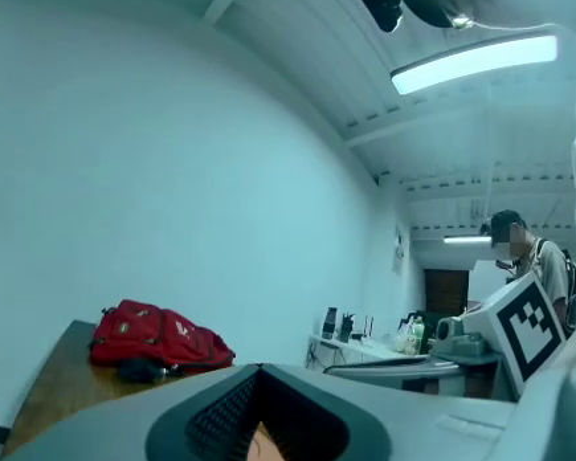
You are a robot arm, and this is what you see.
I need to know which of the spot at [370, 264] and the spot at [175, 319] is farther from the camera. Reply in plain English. The spot at [370, 264] is the farther one.
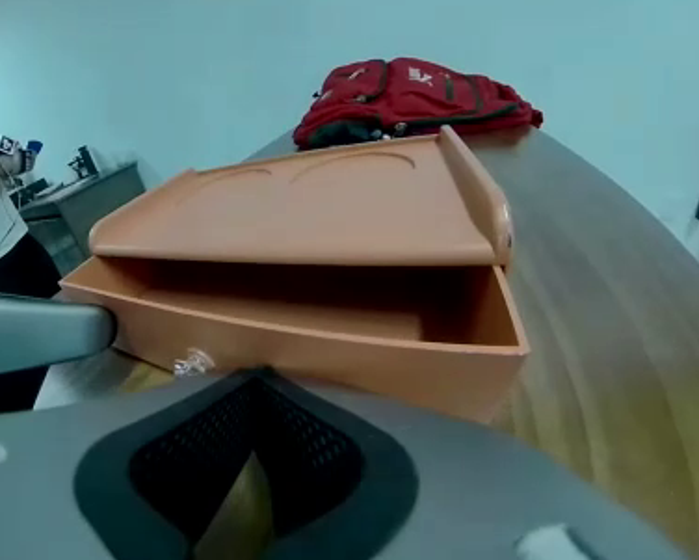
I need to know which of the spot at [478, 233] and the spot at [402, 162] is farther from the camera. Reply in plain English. The spot at [402, 162] is the farther one.
